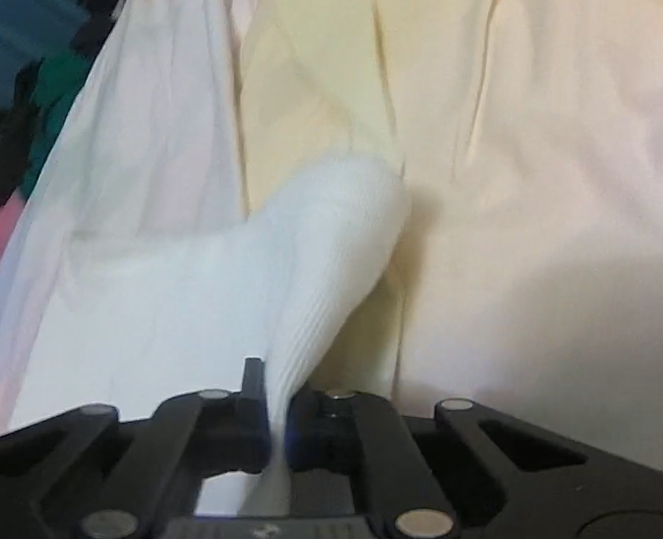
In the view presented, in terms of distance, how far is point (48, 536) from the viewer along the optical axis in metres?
0.049

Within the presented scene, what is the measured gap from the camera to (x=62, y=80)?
0.979 meters

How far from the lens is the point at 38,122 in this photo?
3.401 feet

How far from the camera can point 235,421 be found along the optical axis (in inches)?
3.75

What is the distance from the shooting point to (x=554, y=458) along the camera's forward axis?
74 mm

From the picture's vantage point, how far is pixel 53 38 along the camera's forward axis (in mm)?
1391

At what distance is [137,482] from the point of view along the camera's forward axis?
0.065m

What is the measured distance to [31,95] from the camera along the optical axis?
1031 mm
